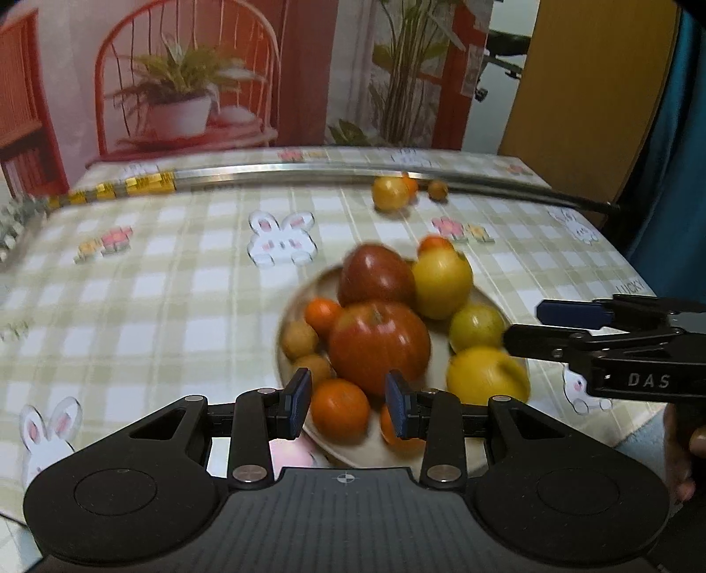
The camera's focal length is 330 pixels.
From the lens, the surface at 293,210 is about 0.376m away.
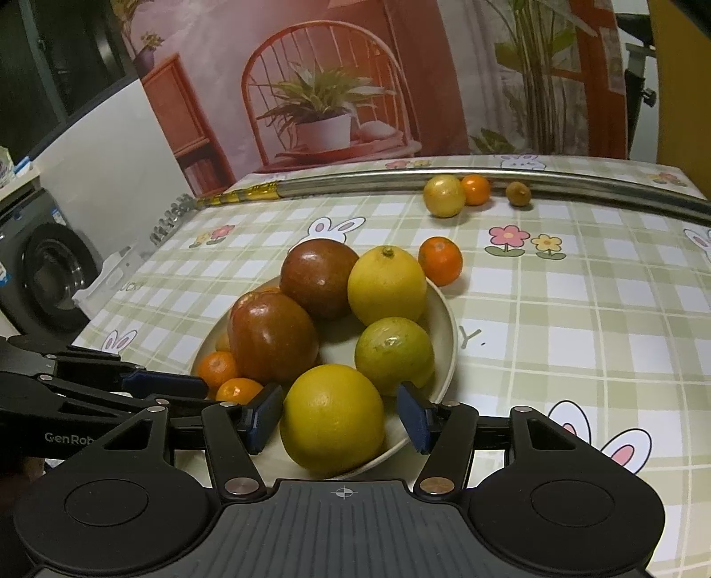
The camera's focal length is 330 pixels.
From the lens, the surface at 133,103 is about 0.962m away.
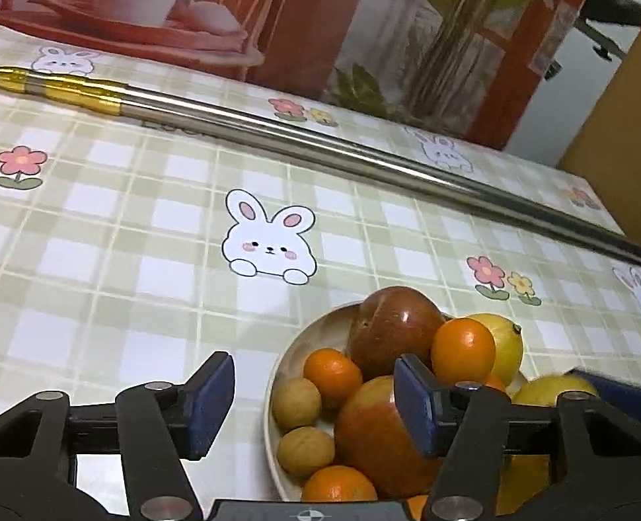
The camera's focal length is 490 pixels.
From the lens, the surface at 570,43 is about 0.939m away.
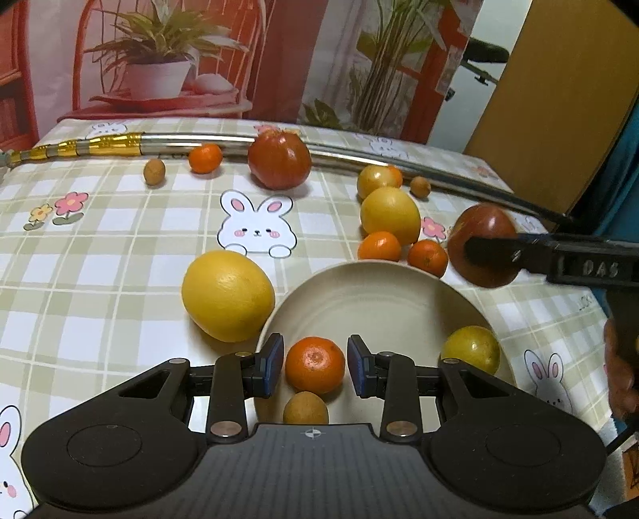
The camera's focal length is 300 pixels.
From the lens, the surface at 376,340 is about 0.207m away.
